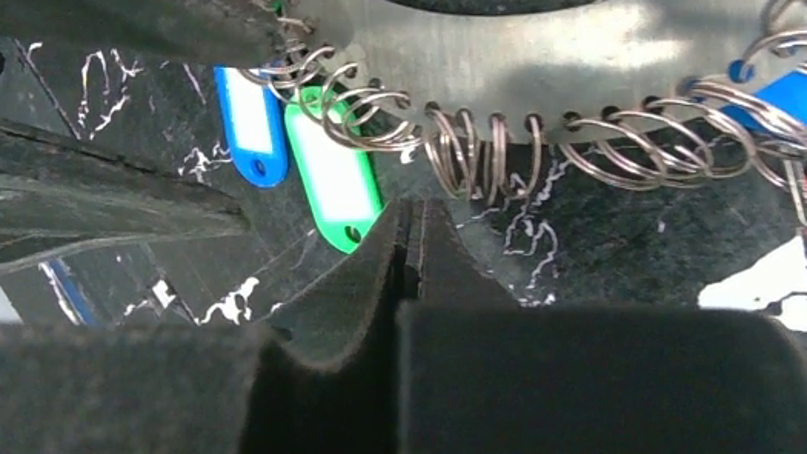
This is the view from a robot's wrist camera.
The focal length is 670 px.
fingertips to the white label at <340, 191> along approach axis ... 2.2 centimeters
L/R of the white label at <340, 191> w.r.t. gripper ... left
